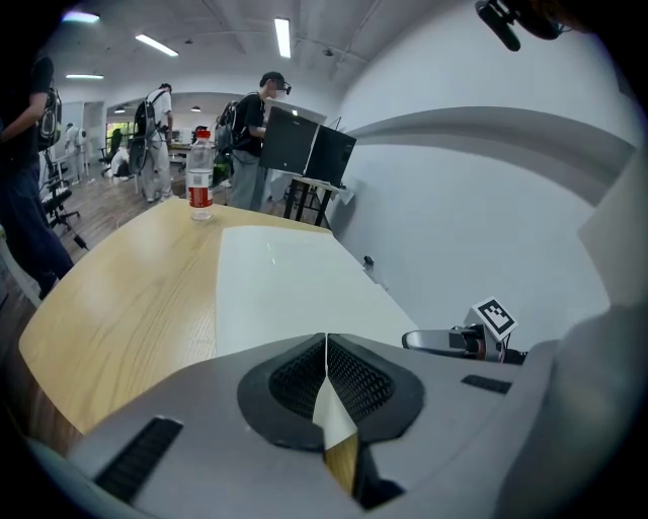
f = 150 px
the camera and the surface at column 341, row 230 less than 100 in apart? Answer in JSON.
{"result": true}

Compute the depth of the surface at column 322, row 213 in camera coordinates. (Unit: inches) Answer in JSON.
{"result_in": 70.1}

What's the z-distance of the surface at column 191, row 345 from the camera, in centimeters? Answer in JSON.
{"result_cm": 13.5}

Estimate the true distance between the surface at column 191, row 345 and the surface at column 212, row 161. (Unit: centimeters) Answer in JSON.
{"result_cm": 39.4}

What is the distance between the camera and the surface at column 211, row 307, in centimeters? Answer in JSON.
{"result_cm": 18.5}

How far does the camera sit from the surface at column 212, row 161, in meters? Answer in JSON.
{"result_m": 0.289}

